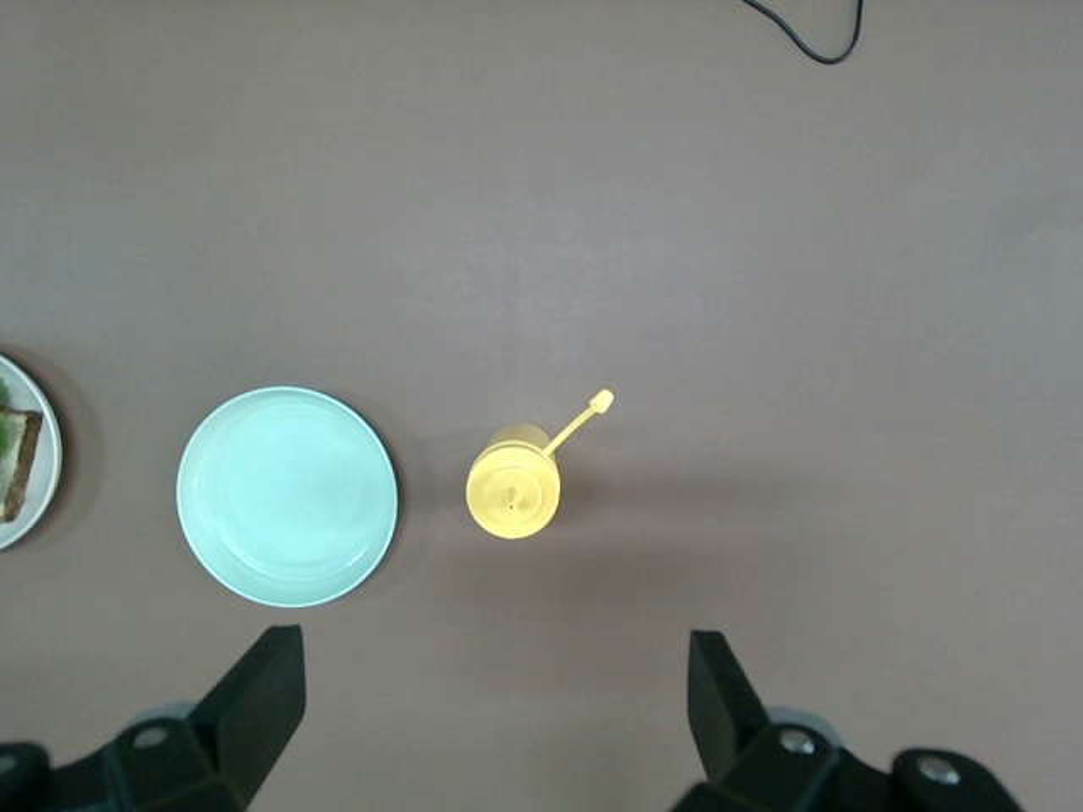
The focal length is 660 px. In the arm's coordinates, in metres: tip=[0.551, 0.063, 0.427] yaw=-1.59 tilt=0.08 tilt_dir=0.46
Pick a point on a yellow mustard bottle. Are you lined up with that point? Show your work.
Yellow mustard bottle: pixel (513, 491)
Going straight down, the gripper lands at: (539, 481)
Offset right in the image ≈ -0.017 m
Offset up in the image ≈ -0.005 m
Image right, in the arm's axes = (cos(yaw), sin(yaw)) = (cos(-1.59), sin(-1.59)) = (-0.019, -1.000)
Image up, in the arm's axes = (-sin(yaw), cos(yaw)) = (1.000, -0.019)
Move = offset right * image right + offset up * image up = -0.017 * (-0.019, -1.000) + (-0.005) * (1.000, -0.019) = (-0.005, 0.017) m
New position = tip + move = (0.551, 0.063) + (-0.005, 0.017) = (0.546, 0.080) m
Distance to move = sqrt((-0.005)^2 + 0.017^2) = 0.018 m
Lined up (within 0.02 m)? 0.018 < 0.02, so yes
